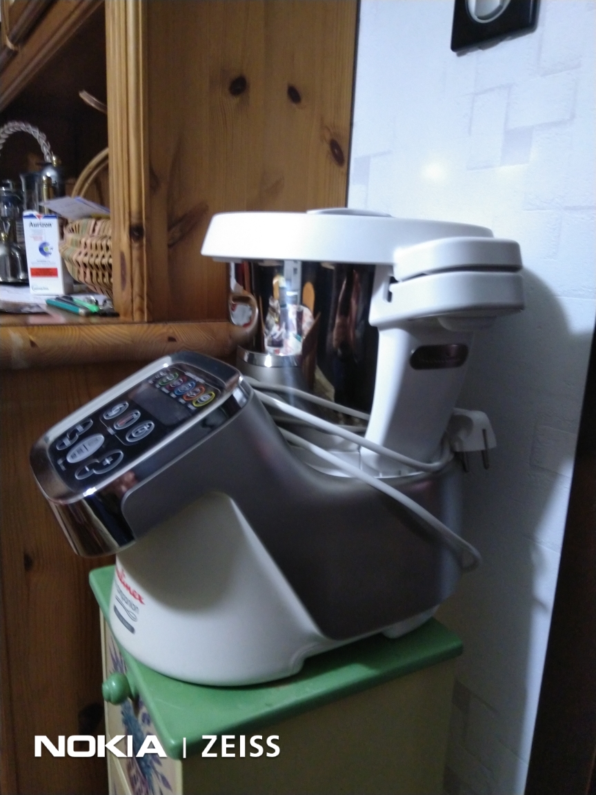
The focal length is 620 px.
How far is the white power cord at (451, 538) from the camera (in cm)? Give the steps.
Endpoints: (246, 379), (473, 547)
Real span ~ 25.5 cm
Span in pixels = sqrt((473 - 246)**2 + (547 - 379)**2) = 282 px
Depth = focal length * real span / span in pixels = 620 * 25.5 / 282 = 56.1 cm
